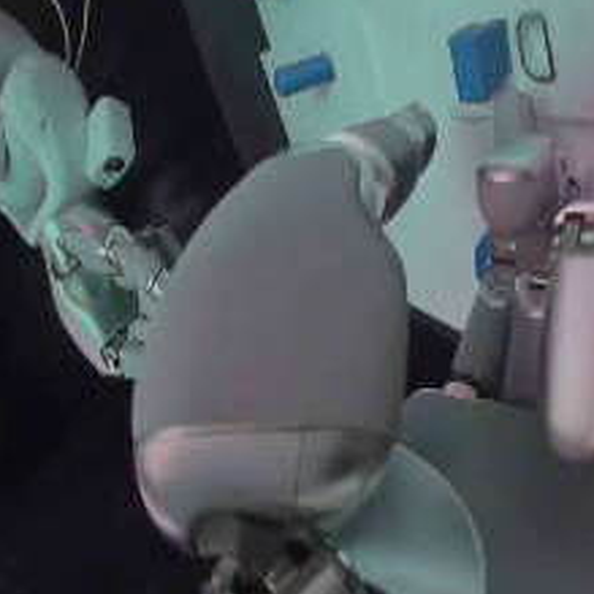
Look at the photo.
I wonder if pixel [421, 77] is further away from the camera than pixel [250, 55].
No.
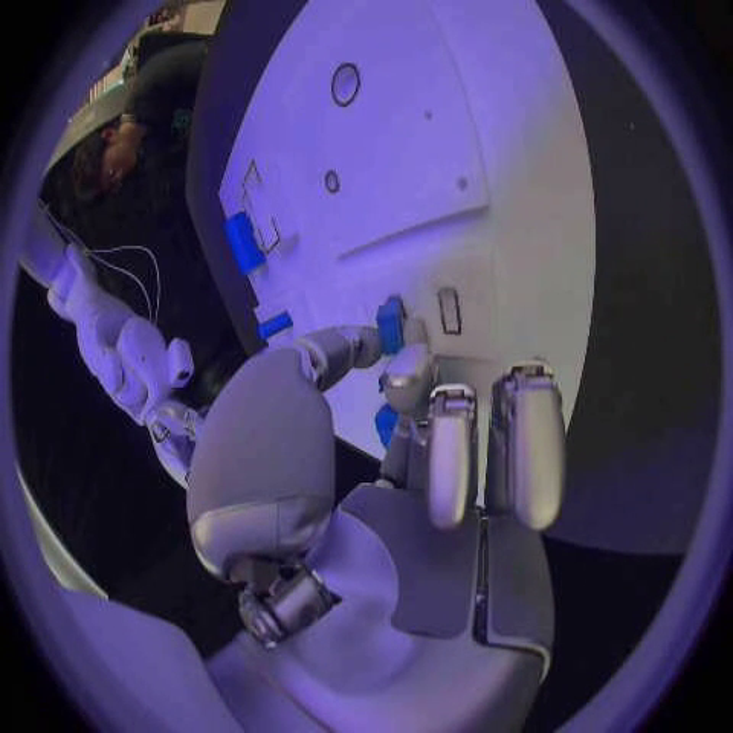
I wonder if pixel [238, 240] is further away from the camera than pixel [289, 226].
Yes.
